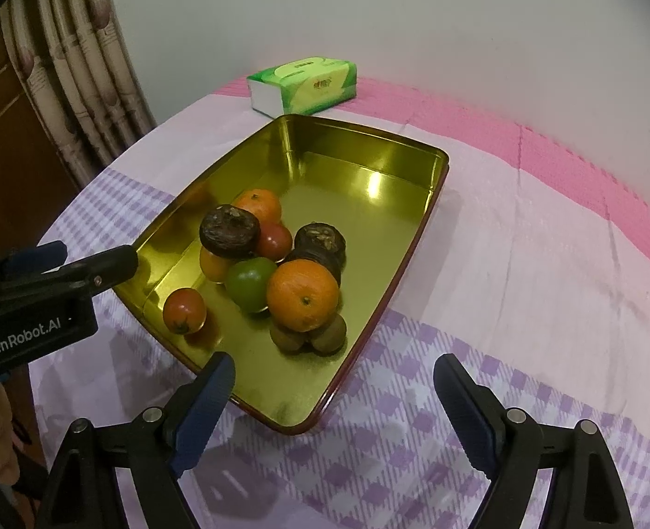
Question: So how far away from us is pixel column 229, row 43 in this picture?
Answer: ~51.1 centimetres

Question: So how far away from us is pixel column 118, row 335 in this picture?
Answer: ~19.2 centimetres

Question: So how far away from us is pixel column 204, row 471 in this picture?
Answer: ~13.4 centimetres

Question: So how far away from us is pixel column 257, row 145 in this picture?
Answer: ~25.8 centimetres

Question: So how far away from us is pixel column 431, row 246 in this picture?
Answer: ~21.9 centimetres

